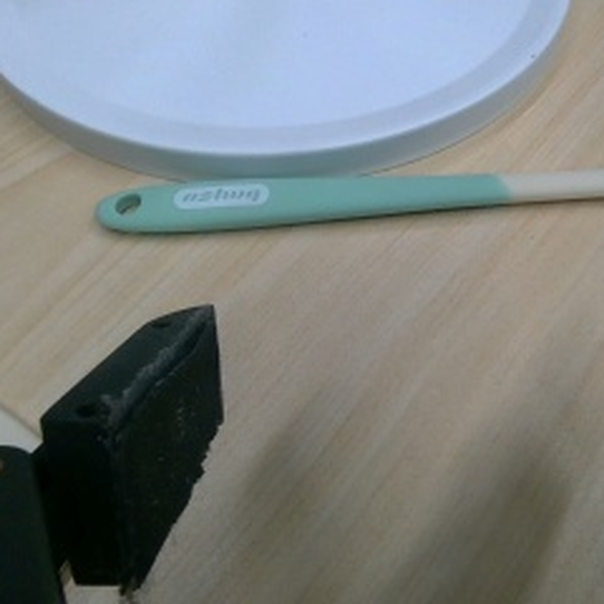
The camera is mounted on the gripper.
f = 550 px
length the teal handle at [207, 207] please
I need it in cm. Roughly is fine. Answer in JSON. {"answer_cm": 11}
